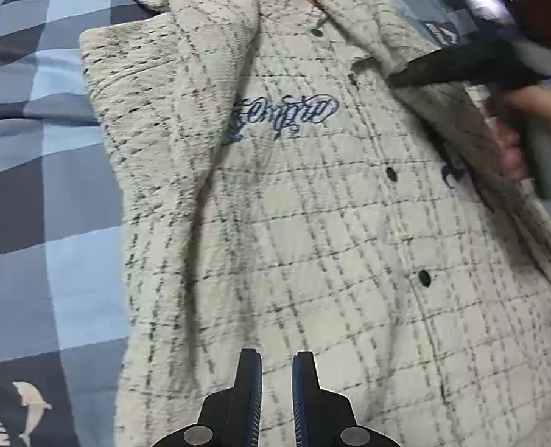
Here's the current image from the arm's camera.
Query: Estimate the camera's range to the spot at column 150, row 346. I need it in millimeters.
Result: 215 millimeters
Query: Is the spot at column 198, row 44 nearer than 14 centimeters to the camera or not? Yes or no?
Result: No
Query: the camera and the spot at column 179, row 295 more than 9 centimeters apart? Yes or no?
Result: Yes
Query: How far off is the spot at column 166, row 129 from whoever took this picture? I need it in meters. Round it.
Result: 0.28 meters
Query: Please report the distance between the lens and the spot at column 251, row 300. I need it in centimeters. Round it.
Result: 26 centimeters
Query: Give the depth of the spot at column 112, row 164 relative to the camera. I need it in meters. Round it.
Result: 0.27 meters
